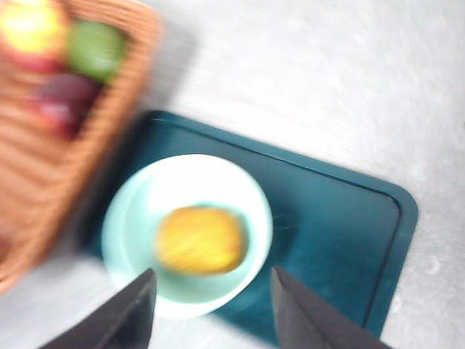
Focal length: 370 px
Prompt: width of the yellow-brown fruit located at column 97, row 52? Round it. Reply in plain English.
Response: Close to 0.05 m.

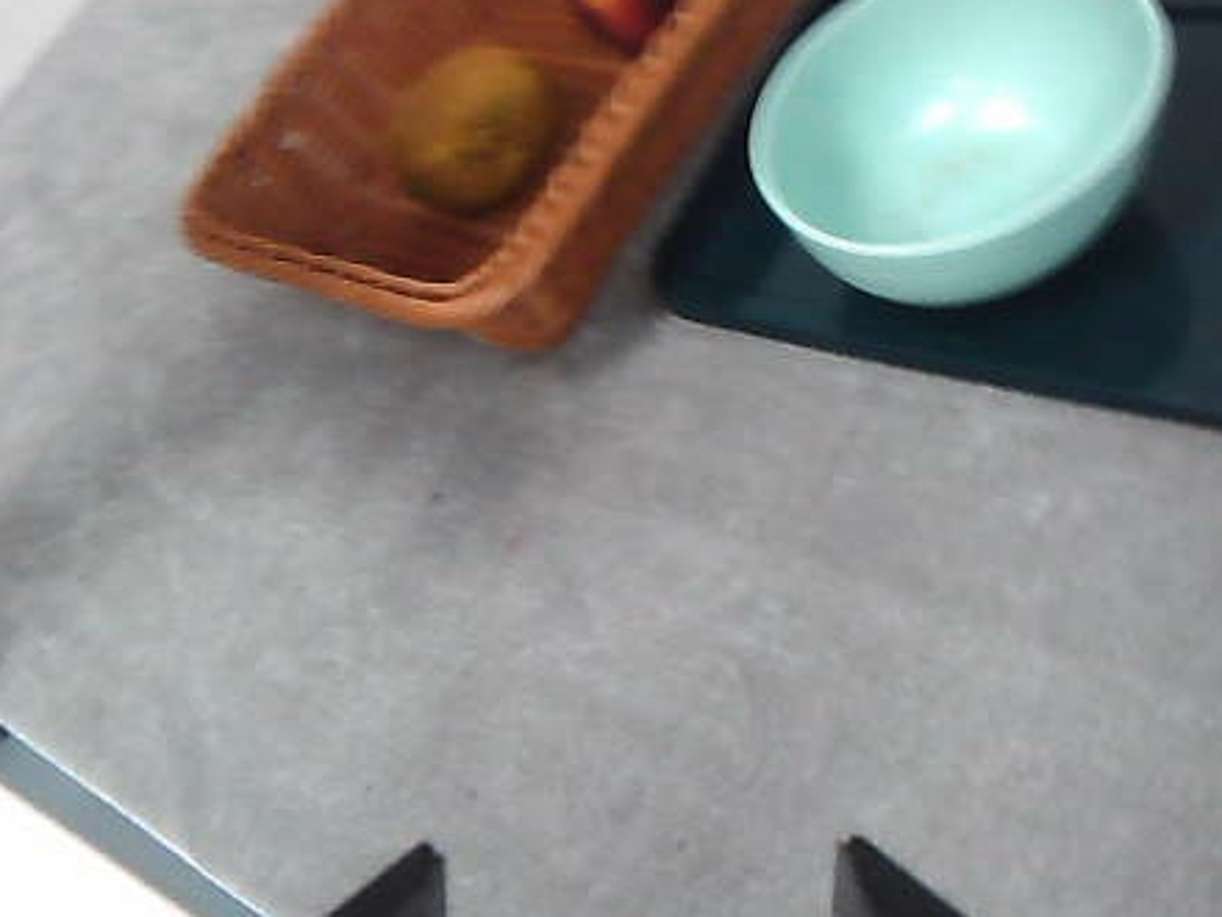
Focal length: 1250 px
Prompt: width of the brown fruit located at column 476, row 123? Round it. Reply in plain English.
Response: Close to 0.07 m.

